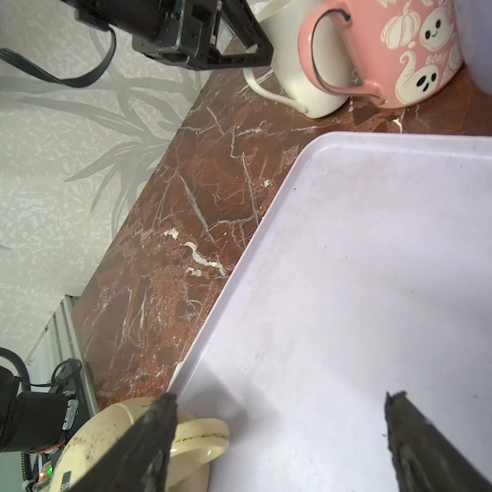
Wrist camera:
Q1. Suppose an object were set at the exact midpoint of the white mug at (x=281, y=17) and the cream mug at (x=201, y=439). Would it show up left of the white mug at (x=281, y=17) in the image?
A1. yes

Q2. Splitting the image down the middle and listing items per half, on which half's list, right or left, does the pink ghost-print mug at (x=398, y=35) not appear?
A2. left

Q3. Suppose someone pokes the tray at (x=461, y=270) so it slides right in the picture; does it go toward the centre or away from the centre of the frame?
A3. away from the centre

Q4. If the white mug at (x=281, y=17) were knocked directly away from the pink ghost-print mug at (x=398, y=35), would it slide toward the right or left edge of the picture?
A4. left

